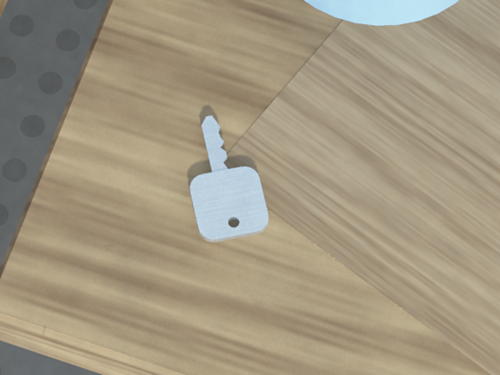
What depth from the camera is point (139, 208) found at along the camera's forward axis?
67.6cm

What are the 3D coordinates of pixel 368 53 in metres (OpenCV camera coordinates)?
(0.043, -0.049, 0.700)

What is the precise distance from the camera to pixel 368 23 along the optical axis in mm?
704

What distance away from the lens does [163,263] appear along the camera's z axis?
668 millimetres

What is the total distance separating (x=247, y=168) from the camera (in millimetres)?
679

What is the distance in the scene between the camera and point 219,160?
0.68 meters

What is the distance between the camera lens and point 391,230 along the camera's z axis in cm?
67.5

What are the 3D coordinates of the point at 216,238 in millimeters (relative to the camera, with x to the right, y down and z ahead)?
(-12, 18, 669)

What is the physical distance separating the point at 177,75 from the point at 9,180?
28.27 inches

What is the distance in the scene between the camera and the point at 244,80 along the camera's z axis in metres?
0.69

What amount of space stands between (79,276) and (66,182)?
0.117 ft

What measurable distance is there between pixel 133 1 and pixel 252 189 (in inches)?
3.42

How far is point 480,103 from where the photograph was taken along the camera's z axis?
694 millimetres

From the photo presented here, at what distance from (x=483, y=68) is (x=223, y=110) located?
3.79 inches
